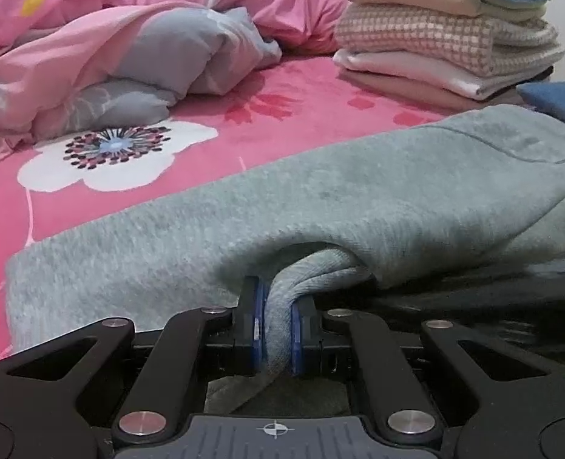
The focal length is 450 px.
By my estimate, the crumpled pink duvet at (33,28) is 504mm from the camera.
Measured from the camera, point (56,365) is 78mm away.
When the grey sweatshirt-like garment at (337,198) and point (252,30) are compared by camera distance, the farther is point (252,30).
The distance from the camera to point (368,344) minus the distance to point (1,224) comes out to -282mm.
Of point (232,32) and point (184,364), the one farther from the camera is point (232,32).
